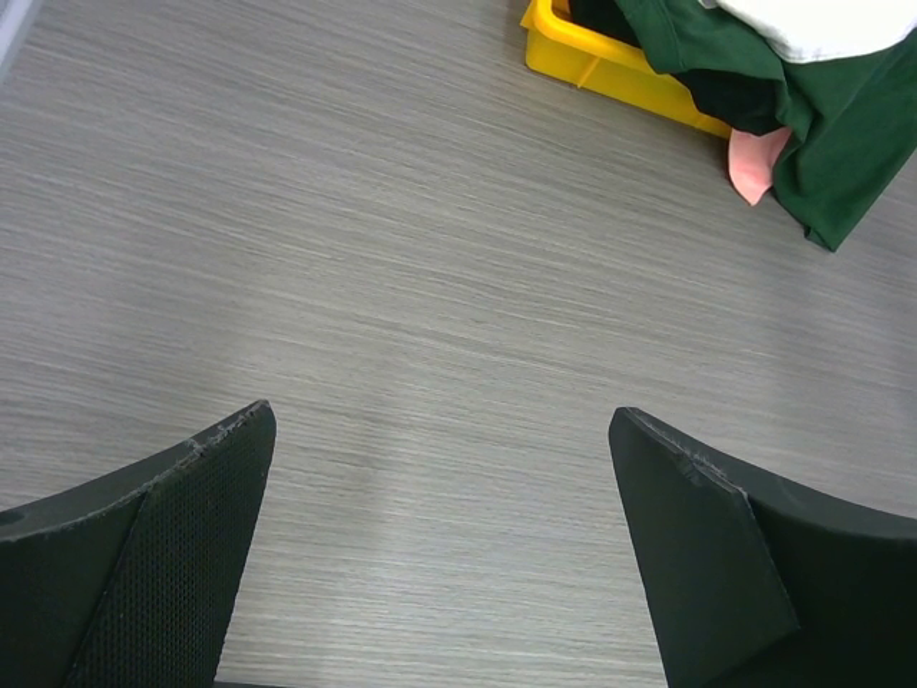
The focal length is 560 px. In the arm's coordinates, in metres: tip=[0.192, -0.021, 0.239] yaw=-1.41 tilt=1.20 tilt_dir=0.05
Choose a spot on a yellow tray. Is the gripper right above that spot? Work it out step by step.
Yellow tray: pixel (565, 50)
Where the gripper would land: (350, 479)
Offset right in the image: about 0.148 m
Offset up in the image: about 0.339 m
Image right, in the arm's axes = (cos(yaw), sin(yaw)) = (cos(-1.41), sin(-1.41)) = (0.160, -0.987)
Image up, in the arm's axes = (-sin(yaw), cos(yaw)) = (0.987, 0.160)
Move = offset right * image right + offset up * image up = 0.148 * (0.160, -0.987) + 0.339 * (0.987, 0.160) = (0.358, -0.092) m
Goal = tip + move = (0.192, -0.021) + (0.358, -0.092) = (0.550, -0.113) m
Length of the move = sqrt(0.358^2 + (-0.092)^2) = 0.370 m
Lined up (within 0.02 m)? 0.370 >= 0.02, so no
